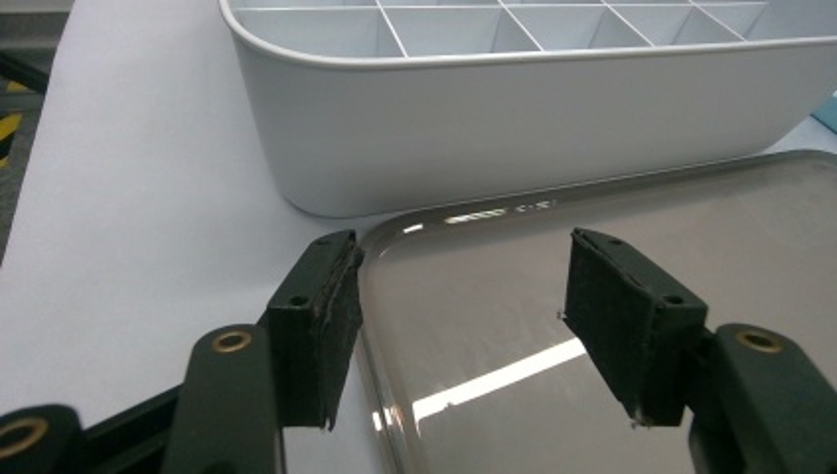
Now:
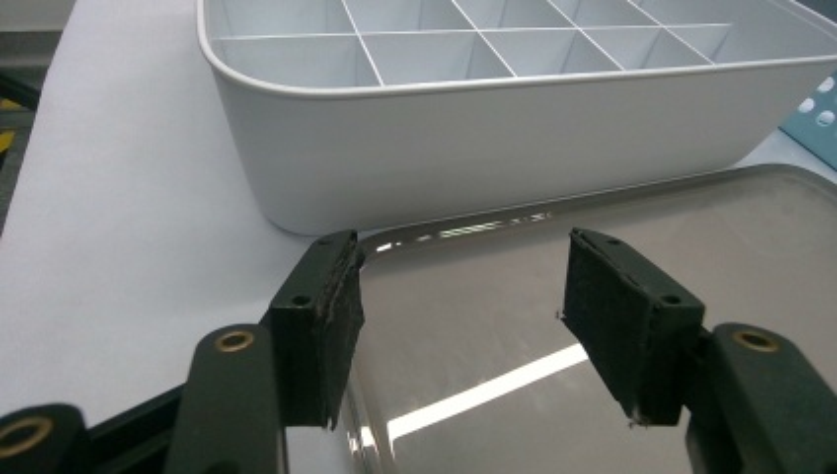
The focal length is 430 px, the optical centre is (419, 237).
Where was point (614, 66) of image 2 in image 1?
[644, 42]
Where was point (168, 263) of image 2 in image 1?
[186, 242]
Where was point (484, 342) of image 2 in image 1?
[510, 327]
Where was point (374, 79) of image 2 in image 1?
[397, 51]
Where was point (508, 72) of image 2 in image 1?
[534, 46]
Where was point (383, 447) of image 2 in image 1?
[409, 427]
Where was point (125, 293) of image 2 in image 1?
[142, 271]
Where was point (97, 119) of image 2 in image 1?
[110, 95]
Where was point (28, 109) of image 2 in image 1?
[35, 91]
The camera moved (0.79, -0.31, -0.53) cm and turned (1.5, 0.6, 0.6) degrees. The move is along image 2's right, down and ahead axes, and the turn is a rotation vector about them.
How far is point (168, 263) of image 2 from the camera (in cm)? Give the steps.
Match in image 1: (186, 242)
Lens distortion: small
With the camera's turn undone = (186, 242) rotated by (-1.5, -0.6, -0.6) degrees = (180, 256)
Parallax in x = 180 - 168 = 12 px
Pixels from centre = 180 - 419 = -239 px
Depth = (focal length * move right - pixels from centre * move ahead) / parallax = (430 * 0.79 - (-239) * (-0.53)) / 12 = (339.7 - 126.67) / 12 = 213.03 / 12 = 17.8 cm
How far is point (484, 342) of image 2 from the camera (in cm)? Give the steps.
Match in image 1: (510, 327)
Lens distortion: small
With the camera's turn undone = (510, 327) rotated by (-1.5, -0.6, -0.6) degrees = (507, 338)
Parallax in x = 507 - 484 = 23 px
Pixels from centre = 507 - 419 = 88 px
Depth = (focal length * move right - pixels from centre * move ahead) / parallax = (430 * 0.79 - 88 * (-0.53)) / 23 = (339.7 - (-46.64)) / 23 = 386.34 / 23 = 16.8 cm
